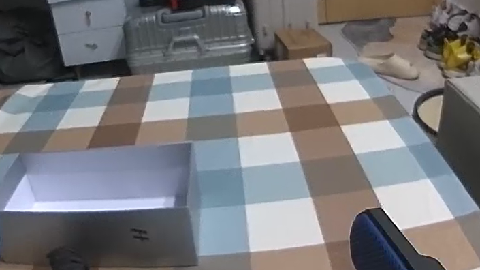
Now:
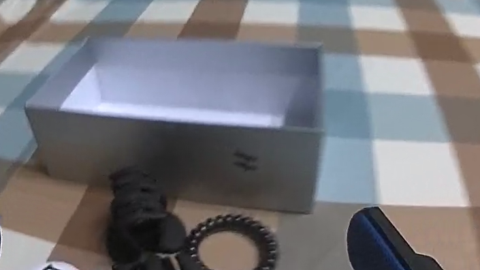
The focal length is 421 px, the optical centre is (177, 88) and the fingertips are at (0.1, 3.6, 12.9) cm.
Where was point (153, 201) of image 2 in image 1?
[80, 268]
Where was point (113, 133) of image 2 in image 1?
[47, 225]
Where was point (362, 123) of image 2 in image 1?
[239, 192]
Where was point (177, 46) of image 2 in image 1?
[88, 153]
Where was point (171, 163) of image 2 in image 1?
[90, 243]
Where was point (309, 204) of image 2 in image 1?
[194, 259]
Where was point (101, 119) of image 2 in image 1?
[36, 215]
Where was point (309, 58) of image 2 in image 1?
[185, 154]
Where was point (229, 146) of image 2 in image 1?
[128, 225]
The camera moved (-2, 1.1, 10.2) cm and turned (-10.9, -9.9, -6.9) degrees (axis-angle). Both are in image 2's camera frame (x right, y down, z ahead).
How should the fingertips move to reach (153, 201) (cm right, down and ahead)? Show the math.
Same point in image 1: (80, 268)
Lens distortion: too large to triangulate
Depth by eye ≈ 21.3 cm
Right of the camera ≈ -1.2 cm
Down from the camera ≈ 5.9 cm
Offset = (right, down, depth) − fingertips = (-1.2, 5.9, 21.3) − (0.1, 3.6, 12.9) = (-1.3, 2.3, 8.4) cm
Would closing now pinch that exact spot? no
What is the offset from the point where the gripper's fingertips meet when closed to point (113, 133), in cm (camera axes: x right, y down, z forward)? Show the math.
Same point in image 1: (47, 225)
Lens distortion: too large to triangulate
Depth by eye ≈ 24.5 cm
Right of the camera = (x − centre x) × depth / focal length = (113 − 177) × 24.5 / 421 = -3.7 cm
Down from the camera = (y − centre y) × depth / focal length = (133 − 88) × 24.5 / 421 = 2.6 cm
Offset = (right, down, depth) − fingertips = (-3.7, 2.6, 24.5) − (0.1, 3.6, 12.9) = (-3.8, -1.0, 11.6) cm
Would closing now pinch that exact spot? no
